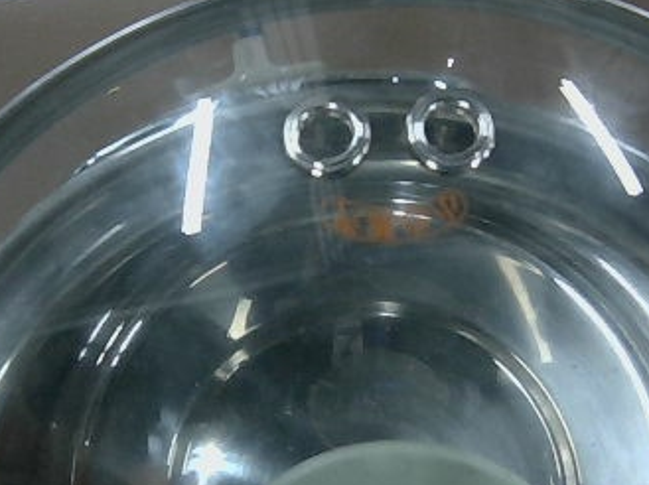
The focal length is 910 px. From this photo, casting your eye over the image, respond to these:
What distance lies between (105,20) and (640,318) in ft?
0.732

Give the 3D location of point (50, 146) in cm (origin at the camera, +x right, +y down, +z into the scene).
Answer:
(-5.9, -2.1, 19.8)

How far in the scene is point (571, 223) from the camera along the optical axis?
8.03 inches

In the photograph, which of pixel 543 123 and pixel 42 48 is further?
pixel 42 48

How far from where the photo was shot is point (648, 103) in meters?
0.194

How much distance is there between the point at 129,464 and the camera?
21.9 cm

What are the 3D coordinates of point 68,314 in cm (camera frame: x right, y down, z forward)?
(-5.9, 1.7, 20.9)

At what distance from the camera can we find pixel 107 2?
0.338 m

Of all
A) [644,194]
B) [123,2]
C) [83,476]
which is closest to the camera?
[644,194]

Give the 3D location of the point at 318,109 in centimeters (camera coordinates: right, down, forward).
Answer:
(-0.1, -2.9, 20.3)

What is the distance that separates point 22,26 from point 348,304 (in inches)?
7.60

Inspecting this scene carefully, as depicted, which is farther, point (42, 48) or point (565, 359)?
point (42, 48)

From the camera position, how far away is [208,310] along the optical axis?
21.7 cm

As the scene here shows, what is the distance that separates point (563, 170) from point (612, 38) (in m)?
0.029

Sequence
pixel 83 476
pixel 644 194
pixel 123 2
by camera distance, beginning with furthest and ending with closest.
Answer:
pixel 123 2, pixel 83 476, pixel 644 194

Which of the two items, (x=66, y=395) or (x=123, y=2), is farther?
(x=123, y=2)

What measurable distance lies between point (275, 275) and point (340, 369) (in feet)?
0.091

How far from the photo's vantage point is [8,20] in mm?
340

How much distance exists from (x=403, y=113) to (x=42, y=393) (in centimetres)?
10.4

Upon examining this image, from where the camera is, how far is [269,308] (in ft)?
0.712

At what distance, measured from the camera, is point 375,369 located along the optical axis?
0.218 m

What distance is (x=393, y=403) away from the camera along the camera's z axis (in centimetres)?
21.6

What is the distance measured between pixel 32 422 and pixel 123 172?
0.062 m
